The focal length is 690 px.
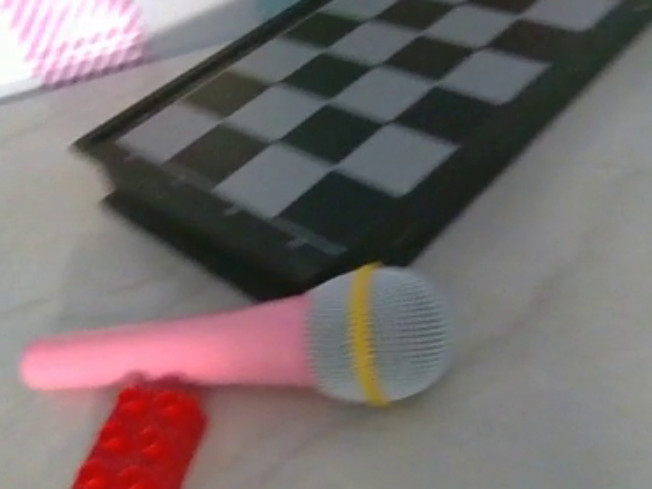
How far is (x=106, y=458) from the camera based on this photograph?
247 mm

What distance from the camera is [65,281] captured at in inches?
13.99

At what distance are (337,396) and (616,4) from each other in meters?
0.280

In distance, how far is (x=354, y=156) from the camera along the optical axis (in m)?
0.319

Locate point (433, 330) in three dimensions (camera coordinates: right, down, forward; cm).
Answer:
(4.0, 3.2, 25.1)

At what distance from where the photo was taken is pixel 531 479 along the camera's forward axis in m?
0.235

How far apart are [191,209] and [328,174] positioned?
0.064 metres

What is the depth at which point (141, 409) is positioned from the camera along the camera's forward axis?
0.261 meters

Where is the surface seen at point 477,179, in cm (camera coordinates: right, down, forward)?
(7.3, -3.1, 32.8)

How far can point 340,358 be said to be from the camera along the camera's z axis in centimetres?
24.0

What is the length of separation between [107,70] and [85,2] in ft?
0.177

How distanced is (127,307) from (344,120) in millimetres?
140

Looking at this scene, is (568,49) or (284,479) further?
(568,49)

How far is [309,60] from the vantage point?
393mm

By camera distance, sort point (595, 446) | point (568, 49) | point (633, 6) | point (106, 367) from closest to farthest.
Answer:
1. point (595, 446)
2. point (106, 367)
3. point (568, 49)
4. point (633, 6)

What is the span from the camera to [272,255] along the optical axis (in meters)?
0.280

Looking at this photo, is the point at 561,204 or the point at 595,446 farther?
the point at 561,204

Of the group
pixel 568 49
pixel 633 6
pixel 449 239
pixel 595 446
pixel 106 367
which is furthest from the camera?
pixel 633 6

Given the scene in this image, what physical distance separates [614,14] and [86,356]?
32.5 cm

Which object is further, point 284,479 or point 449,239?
point 449,239

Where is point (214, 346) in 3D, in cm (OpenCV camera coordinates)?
(-4.3, 3.9, 26.6)

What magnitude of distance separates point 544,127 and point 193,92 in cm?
19.4

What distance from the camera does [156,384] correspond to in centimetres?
27.5
